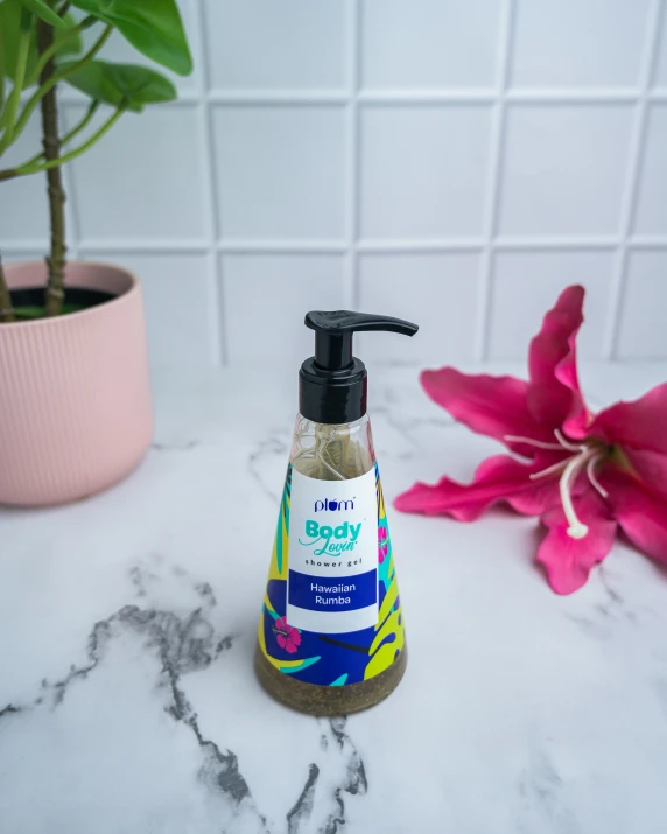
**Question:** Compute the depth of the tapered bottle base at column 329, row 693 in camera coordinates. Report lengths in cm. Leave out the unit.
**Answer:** 55.0

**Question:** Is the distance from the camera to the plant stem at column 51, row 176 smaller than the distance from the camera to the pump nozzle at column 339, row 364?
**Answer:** no

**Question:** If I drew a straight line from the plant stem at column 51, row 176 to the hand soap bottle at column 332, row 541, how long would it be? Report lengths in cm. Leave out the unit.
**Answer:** 28.7

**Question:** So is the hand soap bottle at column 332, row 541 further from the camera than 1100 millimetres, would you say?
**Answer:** no

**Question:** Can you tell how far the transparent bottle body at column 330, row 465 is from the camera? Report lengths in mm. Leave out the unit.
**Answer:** 544

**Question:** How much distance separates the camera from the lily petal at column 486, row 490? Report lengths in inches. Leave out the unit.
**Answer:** 27.2

